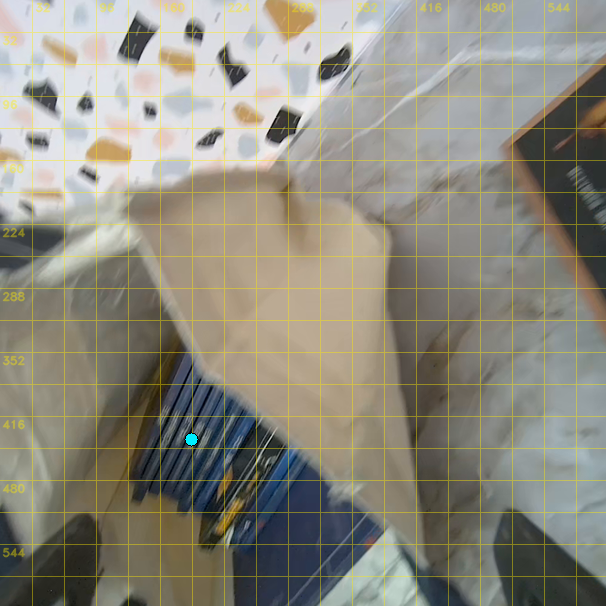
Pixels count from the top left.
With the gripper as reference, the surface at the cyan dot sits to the left.
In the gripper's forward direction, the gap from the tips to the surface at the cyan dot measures 183 mm.
